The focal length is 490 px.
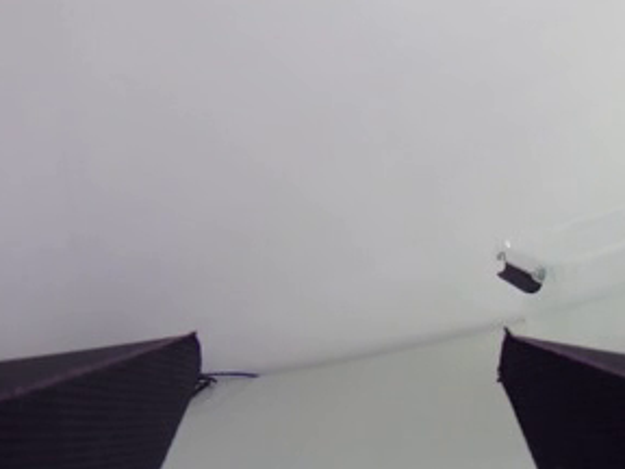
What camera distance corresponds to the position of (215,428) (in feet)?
2.146

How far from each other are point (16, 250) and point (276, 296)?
0.599 metres

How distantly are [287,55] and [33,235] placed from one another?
64.3 centimetres

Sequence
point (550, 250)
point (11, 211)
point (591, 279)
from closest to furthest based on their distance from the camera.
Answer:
point (591, 279), point (550, 250), point (11, 211)

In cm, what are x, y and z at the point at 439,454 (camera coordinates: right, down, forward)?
(12.3, 22.1, 44.5)

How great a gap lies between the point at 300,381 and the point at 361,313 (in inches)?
6.02

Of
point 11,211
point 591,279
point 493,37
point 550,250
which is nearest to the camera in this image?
point 591,279

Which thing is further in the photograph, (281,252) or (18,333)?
(18,333)

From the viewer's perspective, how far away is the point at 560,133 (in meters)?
0.721

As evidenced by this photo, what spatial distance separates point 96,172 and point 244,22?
0.396 m

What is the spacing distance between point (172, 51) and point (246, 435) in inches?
25.67

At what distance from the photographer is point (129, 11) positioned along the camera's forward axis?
32.50 inches

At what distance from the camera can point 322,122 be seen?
794 millimetres

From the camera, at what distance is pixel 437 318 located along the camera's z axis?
2.609ft

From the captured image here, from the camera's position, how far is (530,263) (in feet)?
1.326

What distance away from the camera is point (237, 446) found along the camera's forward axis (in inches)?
22.88

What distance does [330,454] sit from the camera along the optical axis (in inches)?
19.92

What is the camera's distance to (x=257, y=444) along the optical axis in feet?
1.887

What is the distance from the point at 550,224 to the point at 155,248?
69.4 cm

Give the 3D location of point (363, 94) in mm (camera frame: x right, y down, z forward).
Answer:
(81, -228, 775)

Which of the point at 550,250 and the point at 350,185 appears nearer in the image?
the point at 550,250

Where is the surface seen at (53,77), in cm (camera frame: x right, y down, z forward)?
(-53.6, -31.5, 87.2)

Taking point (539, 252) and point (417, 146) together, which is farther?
point (417, 146)
